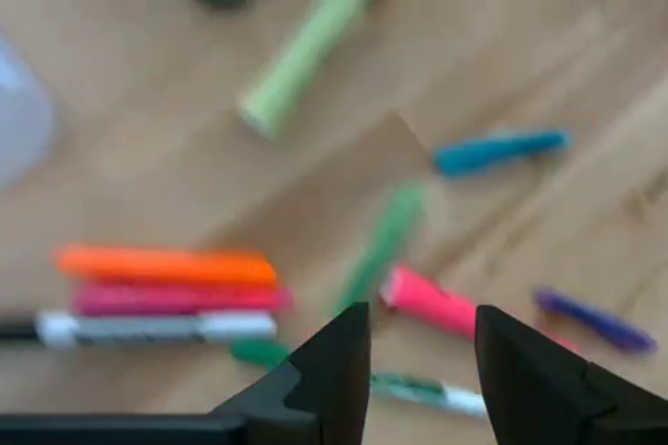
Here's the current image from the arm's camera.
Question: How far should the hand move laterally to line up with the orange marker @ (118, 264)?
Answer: Left: 12.5 centimetres.

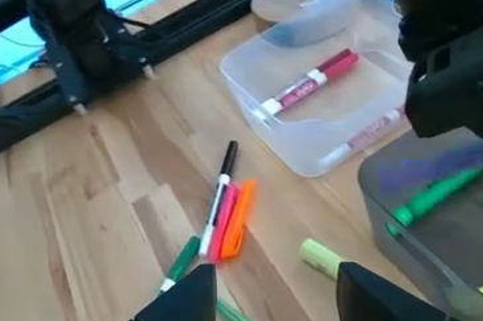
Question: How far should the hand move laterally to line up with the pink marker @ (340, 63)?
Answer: Right: 9.9 centimetres.

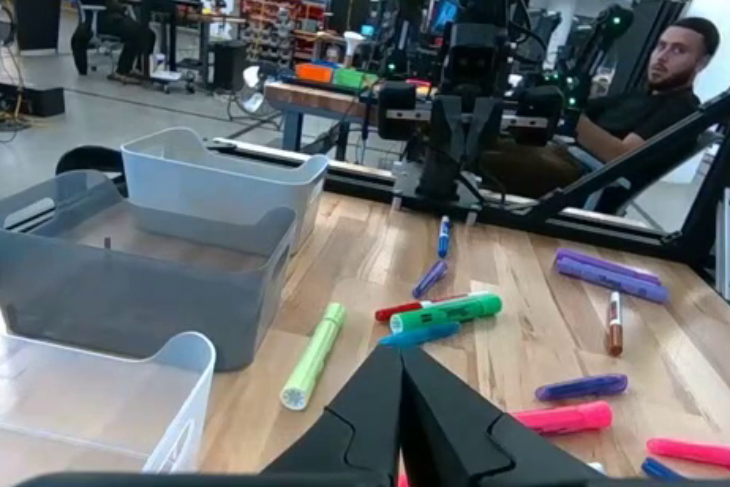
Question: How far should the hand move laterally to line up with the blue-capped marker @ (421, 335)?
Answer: Right: 3.9 centimetres.

